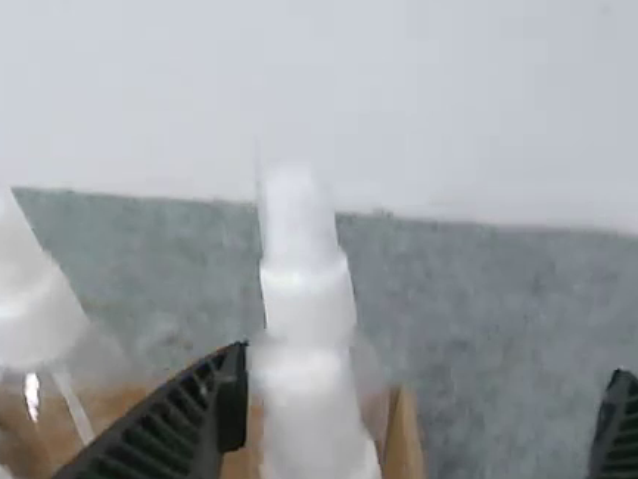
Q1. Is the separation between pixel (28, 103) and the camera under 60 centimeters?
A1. Yes.

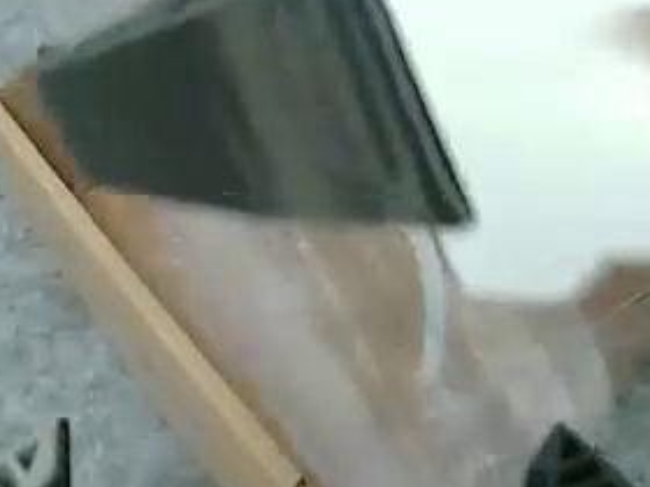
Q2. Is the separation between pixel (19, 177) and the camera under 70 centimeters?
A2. Yes.

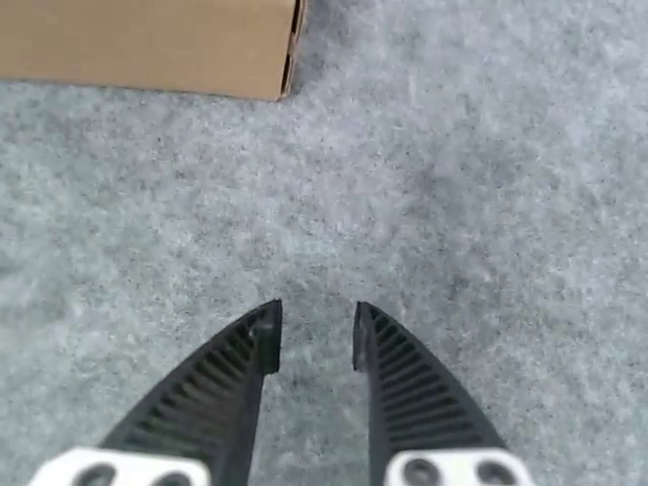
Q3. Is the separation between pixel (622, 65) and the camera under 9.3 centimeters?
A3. No.

